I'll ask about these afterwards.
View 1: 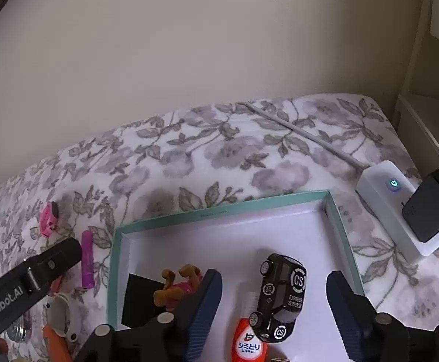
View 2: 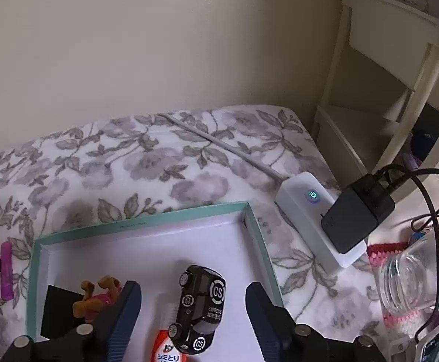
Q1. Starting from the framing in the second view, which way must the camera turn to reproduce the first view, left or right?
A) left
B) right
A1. A

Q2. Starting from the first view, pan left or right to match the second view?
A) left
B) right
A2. B

